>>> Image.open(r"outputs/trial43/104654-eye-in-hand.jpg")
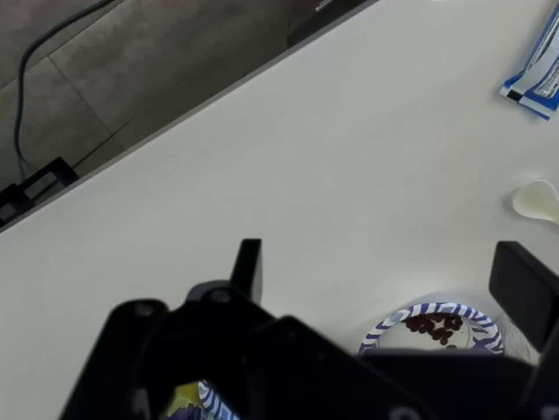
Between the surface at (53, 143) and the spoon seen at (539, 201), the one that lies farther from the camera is the surface at (53, 143).
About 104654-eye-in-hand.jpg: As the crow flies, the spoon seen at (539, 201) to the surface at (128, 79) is 103.3 centimeters.
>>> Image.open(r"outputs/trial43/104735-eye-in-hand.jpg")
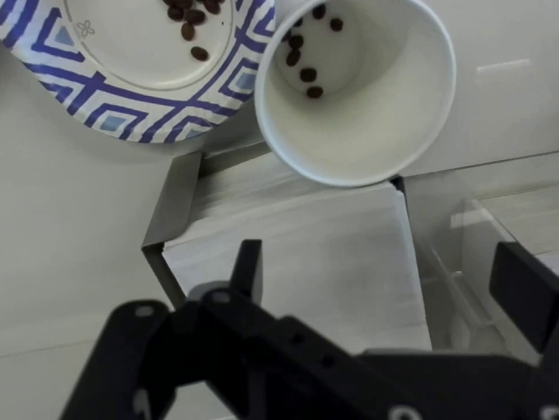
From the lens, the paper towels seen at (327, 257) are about 22.7 centimeters away.
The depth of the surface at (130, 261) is 36.2 centimeters.
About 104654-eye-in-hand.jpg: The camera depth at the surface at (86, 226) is 40.1 centimeters.
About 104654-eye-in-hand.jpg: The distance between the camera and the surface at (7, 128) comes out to 118.8 centimeters.
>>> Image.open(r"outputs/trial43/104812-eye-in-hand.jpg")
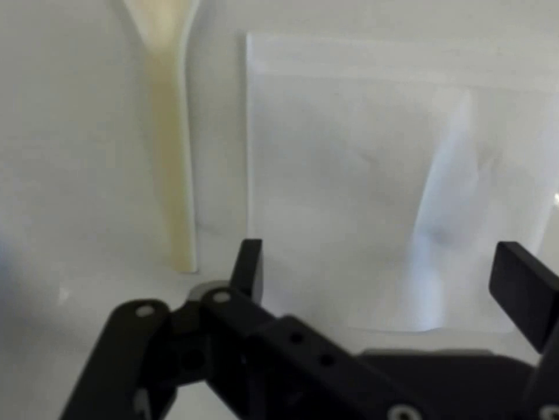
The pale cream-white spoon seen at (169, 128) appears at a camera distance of 16.3 centimeters.
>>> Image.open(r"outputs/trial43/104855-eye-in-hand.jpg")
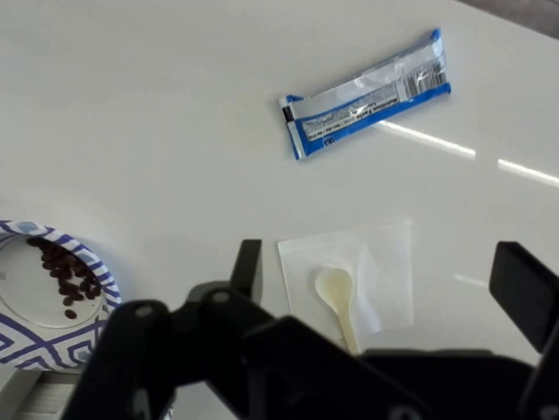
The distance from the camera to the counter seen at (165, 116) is 34.6 centimeters.
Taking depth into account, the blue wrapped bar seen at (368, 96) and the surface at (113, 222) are 24.3 centimeters apart.
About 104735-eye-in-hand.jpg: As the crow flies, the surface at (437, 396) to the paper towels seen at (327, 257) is 14.6 centimeters.
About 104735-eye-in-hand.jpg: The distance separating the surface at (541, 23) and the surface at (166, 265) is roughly 29.0 centimeters.
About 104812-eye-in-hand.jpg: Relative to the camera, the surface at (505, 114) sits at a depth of 15.4 centimeters.
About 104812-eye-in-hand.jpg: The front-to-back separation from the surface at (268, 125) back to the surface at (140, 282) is 3.3 centimeters.
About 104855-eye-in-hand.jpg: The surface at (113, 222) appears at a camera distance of 38.3 centimeters.
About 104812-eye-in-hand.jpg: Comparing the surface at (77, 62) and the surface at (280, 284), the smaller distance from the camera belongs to the surface at (77, 62).
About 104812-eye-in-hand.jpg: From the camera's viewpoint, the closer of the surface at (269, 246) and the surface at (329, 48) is the surface at (329, 48).
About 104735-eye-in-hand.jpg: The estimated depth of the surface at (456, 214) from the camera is 35.7 centimeters.
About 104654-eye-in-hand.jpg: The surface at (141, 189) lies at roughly 38.3 centimeters from the camera.
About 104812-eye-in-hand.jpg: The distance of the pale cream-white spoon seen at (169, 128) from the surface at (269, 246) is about 6.3 centimeters.
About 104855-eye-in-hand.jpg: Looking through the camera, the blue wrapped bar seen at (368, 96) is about 32.6 centimeters away.
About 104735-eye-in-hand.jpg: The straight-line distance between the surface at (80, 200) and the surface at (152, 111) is 10.3 centimeters.
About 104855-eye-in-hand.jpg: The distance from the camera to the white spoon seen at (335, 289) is 41.2 centimeters.
